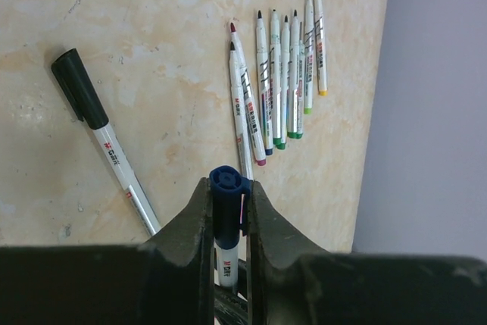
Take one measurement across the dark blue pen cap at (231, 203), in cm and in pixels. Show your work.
Physical size ≈ 3.4 cm
Endpoints: (228, 166), (235, 244)
Apparent size = sqrt((235 - 228)^2 + (244 - 166)^2) = 78 px
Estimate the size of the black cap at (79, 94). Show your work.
Physical size ≈ 4.0 cm
Endpoints: (61, 55), (96, 129)
Apparent size = sqrt((96 - 61)^2 + (129 - 55)^2) = 82 px
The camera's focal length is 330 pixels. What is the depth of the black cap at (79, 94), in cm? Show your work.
Depth = focal length * physical size / apparent size = 330 * 4.0 / 82 = 16.1 cm
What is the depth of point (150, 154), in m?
0.218
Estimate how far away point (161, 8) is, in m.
0.209
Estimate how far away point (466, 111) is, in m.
0.599
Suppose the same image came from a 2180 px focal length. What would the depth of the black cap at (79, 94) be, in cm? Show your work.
Depth = focal length * physical size / apparent size = 2180 * 4.0 / 82 = 106.3 cm
